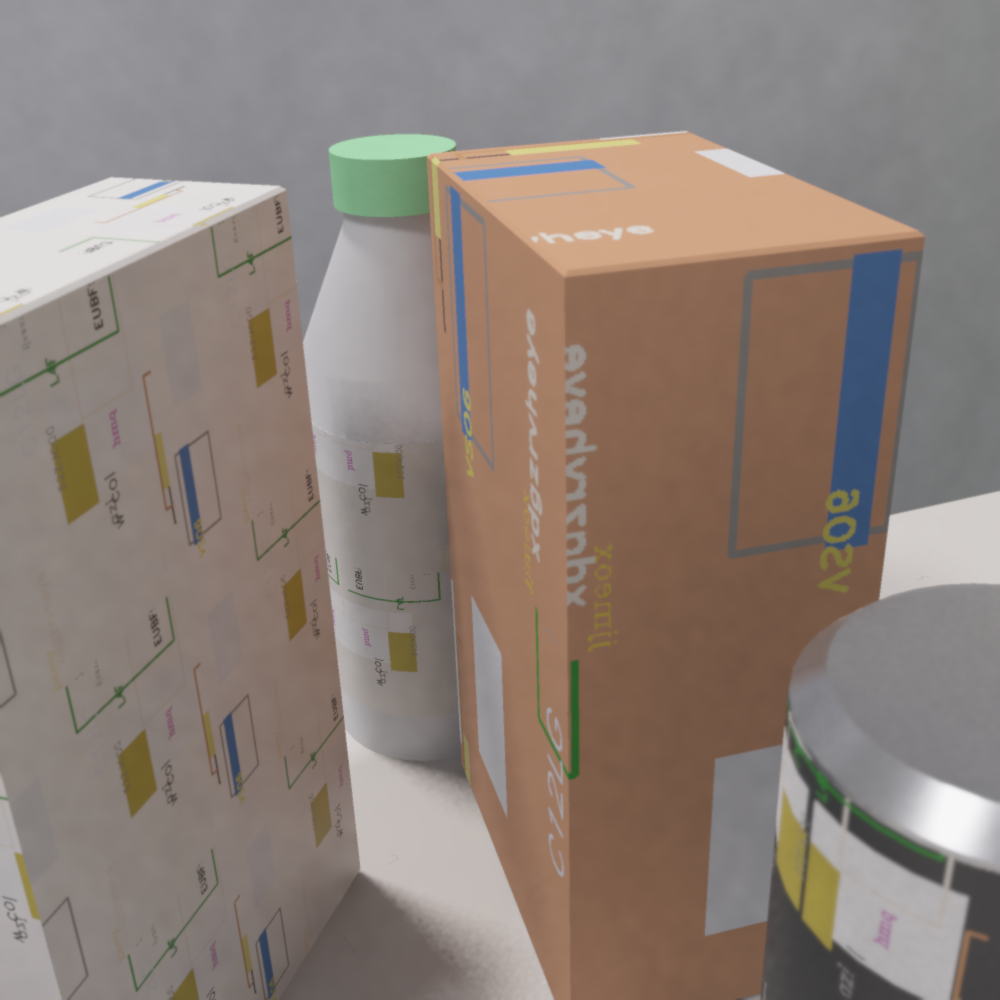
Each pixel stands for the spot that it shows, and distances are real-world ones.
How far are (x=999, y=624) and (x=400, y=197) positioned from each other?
17.7 cm

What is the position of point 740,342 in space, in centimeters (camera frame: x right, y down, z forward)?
(3.8, -2.5, 19.5)

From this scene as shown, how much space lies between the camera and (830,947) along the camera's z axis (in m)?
0.141

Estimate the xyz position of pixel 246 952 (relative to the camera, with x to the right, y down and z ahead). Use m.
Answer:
(-0.052, 0.092, 0.251)

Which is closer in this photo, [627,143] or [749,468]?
[749,468]

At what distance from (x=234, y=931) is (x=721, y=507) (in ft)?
0.424

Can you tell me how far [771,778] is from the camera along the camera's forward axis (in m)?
0.239

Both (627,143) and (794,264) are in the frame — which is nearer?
(794,264)

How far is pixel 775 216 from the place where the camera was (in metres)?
0.207

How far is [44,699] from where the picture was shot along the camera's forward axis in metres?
0.181

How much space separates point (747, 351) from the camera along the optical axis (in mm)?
196

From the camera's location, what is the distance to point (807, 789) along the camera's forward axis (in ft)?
0.456

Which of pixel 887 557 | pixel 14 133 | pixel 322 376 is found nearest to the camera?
pixel 322 376

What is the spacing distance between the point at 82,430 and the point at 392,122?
539 millimetres

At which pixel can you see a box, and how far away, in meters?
[653, 523], 0.206 meters

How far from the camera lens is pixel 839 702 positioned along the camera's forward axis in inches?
5.43

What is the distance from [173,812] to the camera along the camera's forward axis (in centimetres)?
21.8

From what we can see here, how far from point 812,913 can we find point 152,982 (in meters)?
0.129
